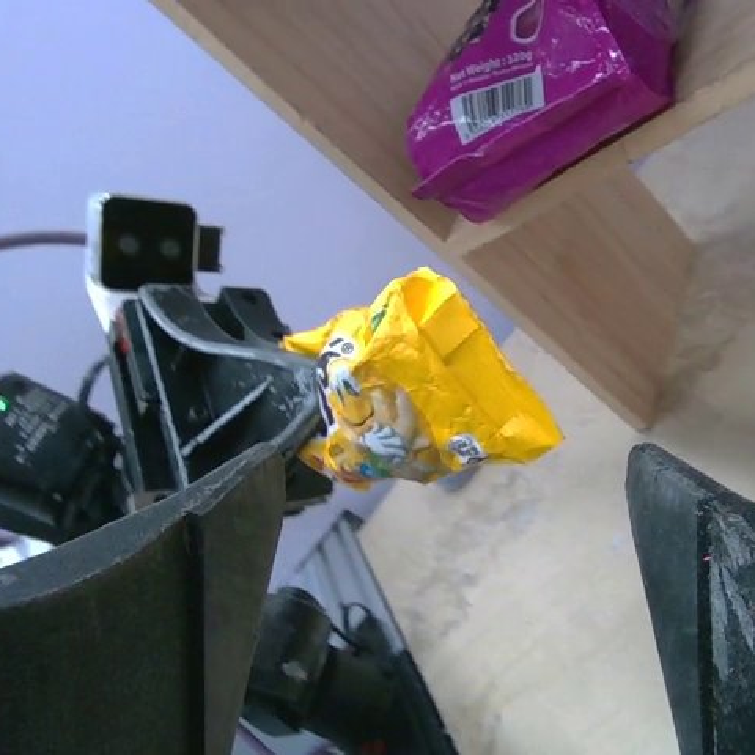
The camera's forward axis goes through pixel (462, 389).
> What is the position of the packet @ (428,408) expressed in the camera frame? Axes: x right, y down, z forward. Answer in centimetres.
(-0.7, 0.4, 14.3)
